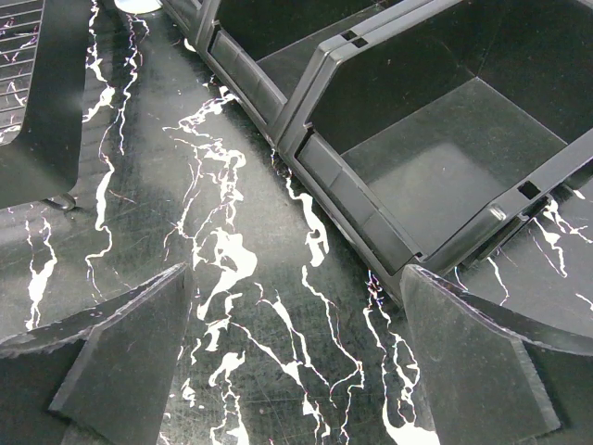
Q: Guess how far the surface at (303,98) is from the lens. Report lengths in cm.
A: 20.5 centimeters
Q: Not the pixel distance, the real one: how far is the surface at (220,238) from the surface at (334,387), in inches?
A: 4.4 inches
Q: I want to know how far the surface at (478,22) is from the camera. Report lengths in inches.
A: 9.0 inches
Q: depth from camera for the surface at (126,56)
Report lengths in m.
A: 0.327 meters
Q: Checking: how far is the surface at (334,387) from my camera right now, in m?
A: 0.188 meters
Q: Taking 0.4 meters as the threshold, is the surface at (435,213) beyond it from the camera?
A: no
